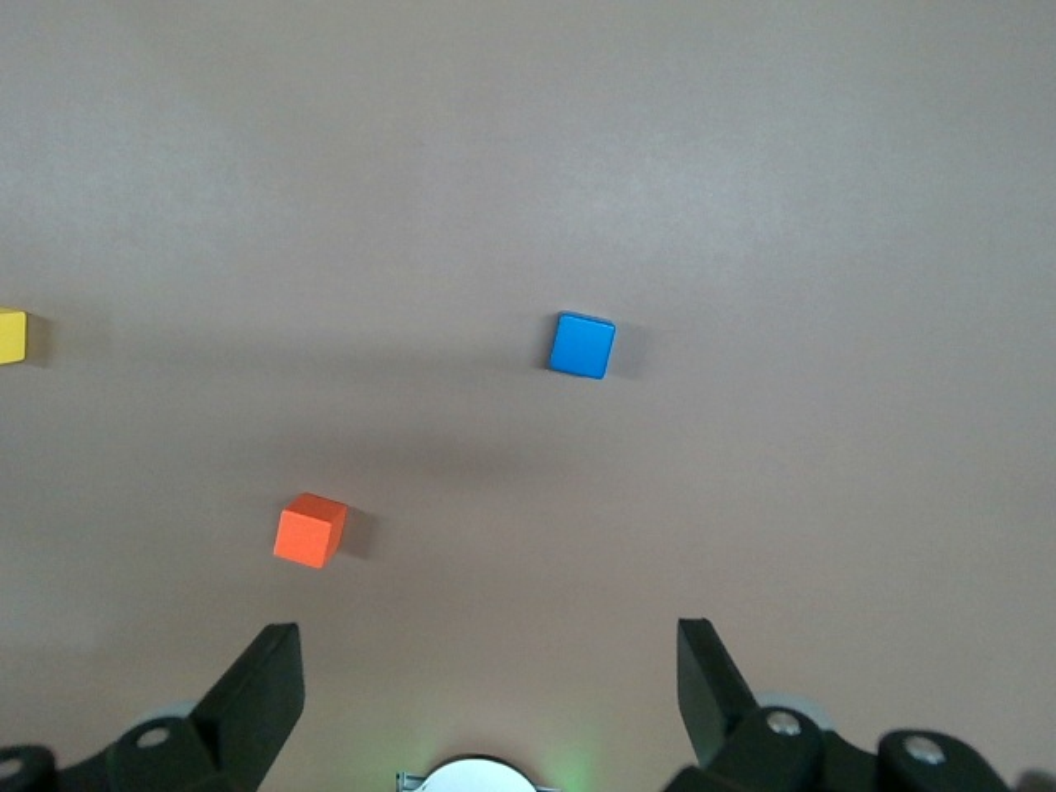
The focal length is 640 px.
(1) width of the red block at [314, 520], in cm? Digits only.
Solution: 5.9
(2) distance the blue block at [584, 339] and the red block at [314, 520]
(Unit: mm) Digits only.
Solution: 308
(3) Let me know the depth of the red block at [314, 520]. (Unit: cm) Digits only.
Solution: 60.7
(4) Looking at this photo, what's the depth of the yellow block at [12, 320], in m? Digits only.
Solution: 0.614
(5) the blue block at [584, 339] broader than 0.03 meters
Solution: yes
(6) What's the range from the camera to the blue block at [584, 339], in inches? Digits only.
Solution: 22.0
